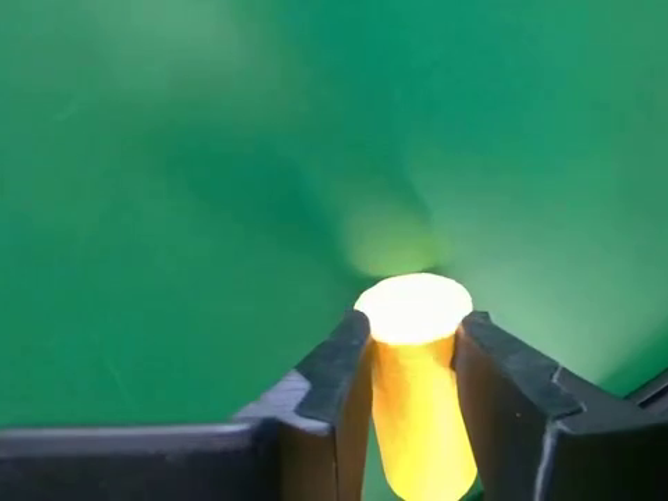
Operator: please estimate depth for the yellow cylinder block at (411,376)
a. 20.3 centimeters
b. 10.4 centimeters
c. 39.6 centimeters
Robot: b. 10.4 centimeters
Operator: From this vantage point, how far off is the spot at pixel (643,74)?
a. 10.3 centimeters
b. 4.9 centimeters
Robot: a. 10.3 centimeters
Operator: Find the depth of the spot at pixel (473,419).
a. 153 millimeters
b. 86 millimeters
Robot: b. 86 millimeters
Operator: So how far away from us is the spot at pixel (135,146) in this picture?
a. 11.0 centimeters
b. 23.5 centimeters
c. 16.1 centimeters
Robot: a. 11.0 centimeters
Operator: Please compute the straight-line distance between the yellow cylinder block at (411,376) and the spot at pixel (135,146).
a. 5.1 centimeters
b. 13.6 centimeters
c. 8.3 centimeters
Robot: c. 8.3 centimeters
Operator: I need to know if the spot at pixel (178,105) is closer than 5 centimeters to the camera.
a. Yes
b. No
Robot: b. No
